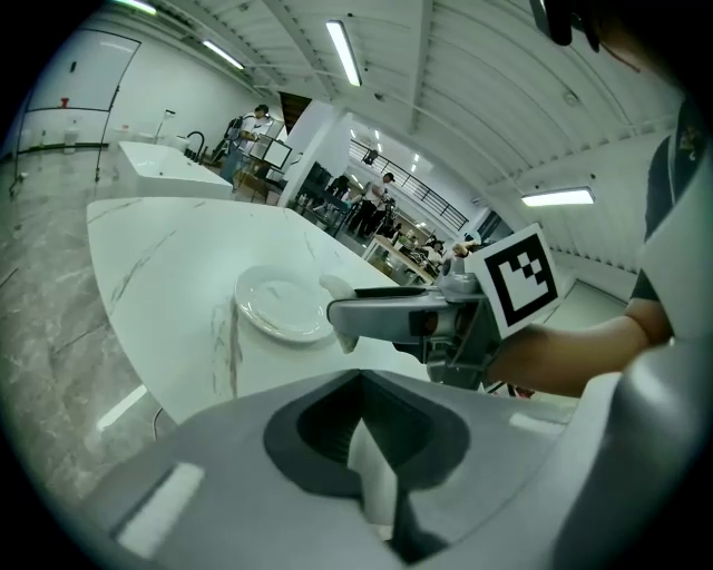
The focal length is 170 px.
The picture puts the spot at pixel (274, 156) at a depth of 2.52 m.
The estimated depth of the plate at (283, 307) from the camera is 0.22 m.
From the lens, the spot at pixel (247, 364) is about 0.14 m away.
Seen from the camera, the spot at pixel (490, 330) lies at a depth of 0.11 m.
